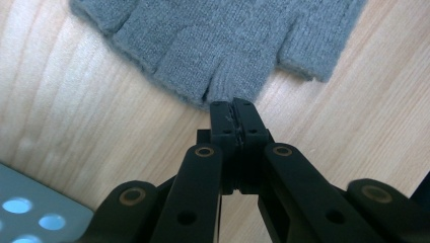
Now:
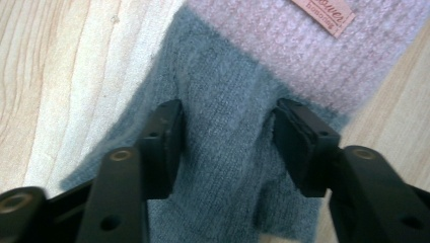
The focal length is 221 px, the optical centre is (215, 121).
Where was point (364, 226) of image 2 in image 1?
on the gripper
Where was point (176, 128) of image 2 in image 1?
on the gripper
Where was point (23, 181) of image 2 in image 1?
out of view
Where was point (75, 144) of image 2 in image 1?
out of view
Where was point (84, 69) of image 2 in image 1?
out of view
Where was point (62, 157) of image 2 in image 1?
out of view
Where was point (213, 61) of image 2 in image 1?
out of view
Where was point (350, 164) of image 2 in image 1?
on the gripper
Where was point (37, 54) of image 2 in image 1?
out of view
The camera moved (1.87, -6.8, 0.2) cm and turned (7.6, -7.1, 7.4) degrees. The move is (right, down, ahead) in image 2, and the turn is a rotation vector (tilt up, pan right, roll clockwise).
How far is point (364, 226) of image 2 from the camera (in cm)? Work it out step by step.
In image 1: it moves with the camera, so can't triangulate
Depth by eye ≈ 5.0 cm
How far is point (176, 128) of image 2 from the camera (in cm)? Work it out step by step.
In image 1: it moves with the camera, so can't triangulate
Depth by eye ≈ 8.3 cm
